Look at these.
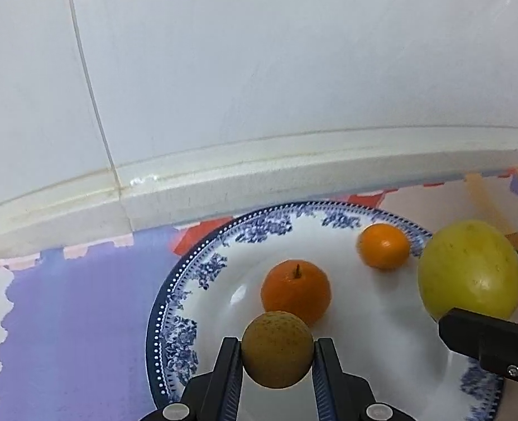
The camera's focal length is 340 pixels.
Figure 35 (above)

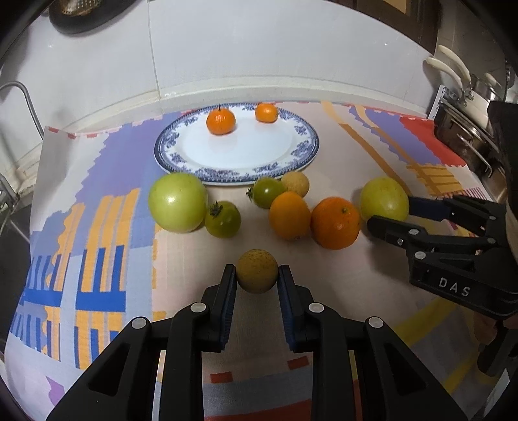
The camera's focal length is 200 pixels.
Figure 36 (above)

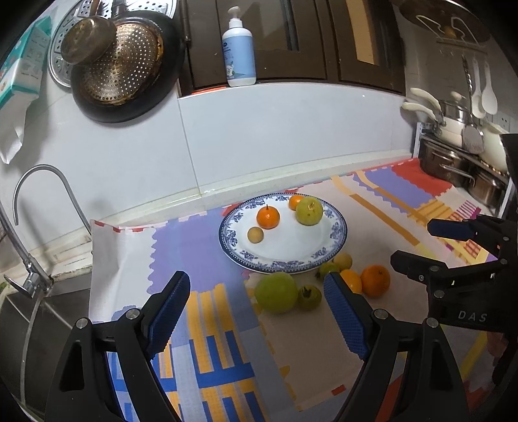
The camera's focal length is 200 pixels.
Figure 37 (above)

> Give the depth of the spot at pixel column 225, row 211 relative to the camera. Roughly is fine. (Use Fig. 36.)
15 cm
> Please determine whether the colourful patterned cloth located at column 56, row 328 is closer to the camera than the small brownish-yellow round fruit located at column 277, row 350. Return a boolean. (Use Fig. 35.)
false
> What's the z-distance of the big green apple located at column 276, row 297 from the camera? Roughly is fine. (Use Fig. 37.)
20 cm
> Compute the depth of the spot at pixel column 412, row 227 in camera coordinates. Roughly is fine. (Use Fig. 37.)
30 cm
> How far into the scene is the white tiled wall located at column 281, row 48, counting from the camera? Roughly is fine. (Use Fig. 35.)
22 cm
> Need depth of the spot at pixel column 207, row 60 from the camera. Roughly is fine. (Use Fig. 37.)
32 cm
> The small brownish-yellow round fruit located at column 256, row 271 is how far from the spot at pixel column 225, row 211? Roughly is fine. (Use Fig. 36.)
6 cm
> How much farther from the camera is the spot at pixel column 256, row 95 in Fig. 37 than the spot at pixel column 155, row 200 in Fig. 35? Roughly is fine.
8 cm
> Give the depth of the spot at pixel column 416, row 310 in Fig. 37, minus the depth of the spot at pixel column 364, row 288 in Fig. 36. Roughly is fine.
4 cm
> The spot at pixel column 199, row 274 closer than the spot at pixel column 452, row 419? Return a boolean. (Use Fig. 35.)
false
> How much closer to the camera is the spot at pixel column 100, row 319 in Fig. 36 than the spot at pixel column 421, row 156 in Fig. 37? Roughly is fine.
38 cm
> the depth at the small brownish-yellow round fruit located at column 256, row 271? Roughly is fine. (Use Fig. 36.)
11 cm
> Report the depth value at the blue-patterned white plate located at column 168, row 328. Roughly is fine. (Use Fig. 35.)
19 cm
